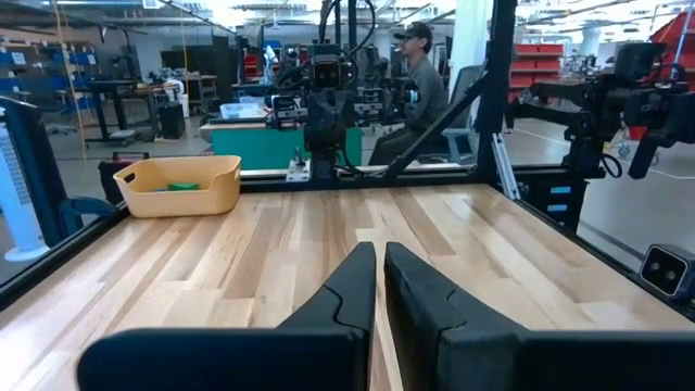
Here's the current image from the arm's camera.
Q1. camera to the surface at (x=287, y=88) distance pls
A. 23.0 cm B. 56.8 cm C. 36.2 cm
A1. B

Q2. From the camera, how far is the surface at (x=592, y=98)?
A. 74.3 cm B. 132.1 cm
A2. A

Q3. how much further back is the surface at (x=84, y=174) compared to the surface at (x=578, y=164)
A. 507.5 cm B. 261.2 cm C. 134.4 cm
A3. B

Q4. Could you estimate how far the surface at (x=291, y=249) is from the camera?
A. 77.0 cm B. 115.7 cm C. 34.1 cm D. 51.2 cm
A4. D

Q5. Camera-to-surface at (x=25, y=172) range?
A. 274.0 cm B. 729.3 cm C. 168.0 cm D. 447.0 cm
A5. C

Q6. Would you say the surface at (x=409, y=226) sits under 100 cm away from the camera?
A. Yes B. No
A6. A

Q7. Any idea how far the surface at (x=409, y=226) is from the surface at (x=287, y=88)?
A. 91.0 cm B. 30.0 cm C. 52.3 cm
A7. B

